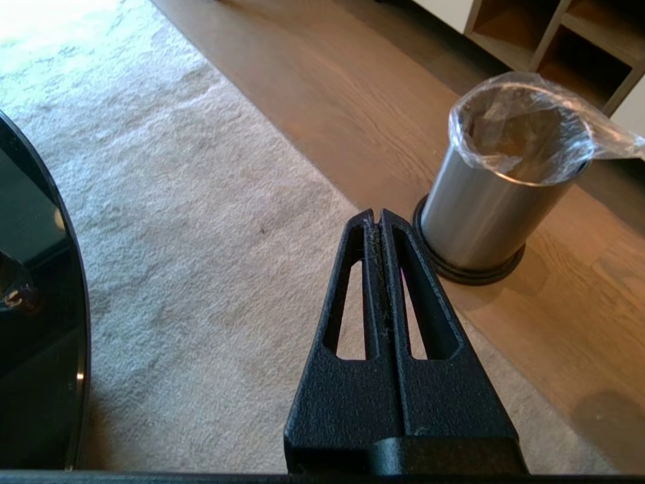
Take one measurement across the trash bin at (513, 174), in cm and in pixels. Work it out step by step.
True size ≈ 21.0 cm
Endpoints: (453, 106), (548, 212)
Size in the image = √((548 - 453)² + (212 - 106)²) = 142 px
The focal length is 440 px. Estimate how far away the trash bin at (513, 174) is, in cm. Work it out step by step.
Distance from the camera = focal length × true size / size in the image = 440 × 21.0 / 142 = 65.1 cm
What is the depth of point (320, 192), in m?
0.94
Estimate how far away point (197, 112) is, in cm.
103.7
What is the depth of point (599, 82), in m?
0.92
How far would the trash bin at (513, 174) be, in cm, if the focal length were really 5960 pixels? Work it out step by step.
Distance from the camera = focal length × true size / size in the image = 5960 × 21.0 / 142 = 881.4 cm
